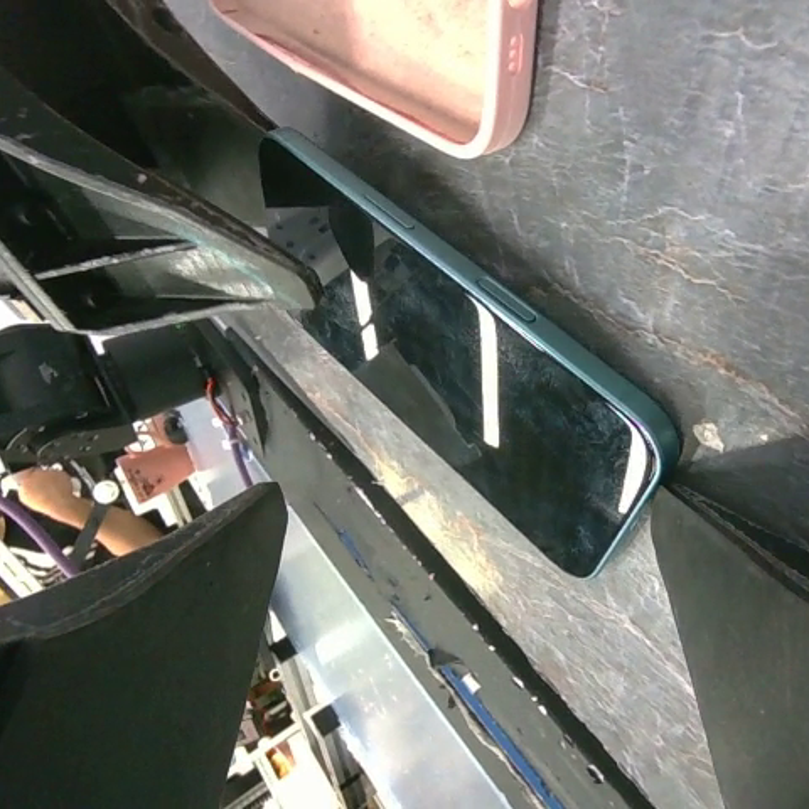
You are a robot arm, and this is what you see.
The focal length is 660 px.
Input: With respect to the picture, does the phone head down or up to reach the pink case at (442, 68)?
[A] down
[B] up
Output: B
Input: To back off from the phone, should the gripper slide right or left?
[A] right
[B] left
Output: B
